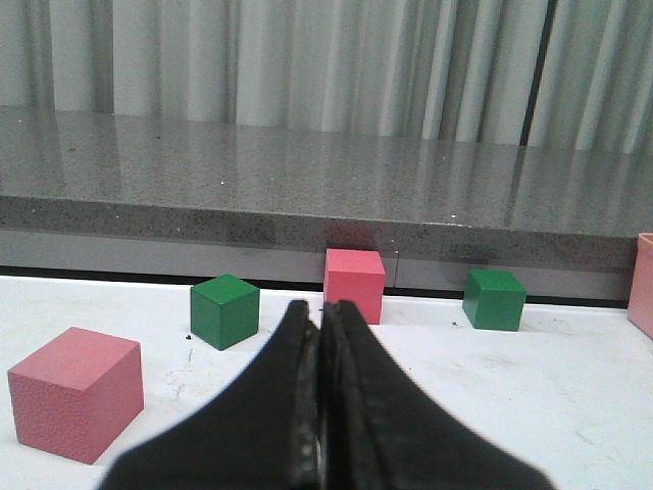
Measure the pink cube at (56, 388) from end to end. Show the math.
True span ≈ 9.4 cm
Edge pixels: (9, 377), (141, 409)
Span in the image = √((141 - 9)² + (409 - 377)²) = 136 px
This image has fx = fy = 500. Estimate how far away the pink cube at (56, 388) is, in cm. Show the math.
Distance = focal length × true span / span in the image = 500 × 9.4 / 136 = 34.6 cm
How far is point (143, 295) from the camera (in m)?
0.560
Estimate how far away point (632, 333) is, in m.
0.557
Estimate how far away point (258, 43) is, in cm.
107.9
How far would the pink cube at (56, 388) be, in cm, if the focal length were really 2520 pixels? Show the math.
Distance = focal length × true span / span in the image = 2520 × 9.4 / 136 = 174.2 cm
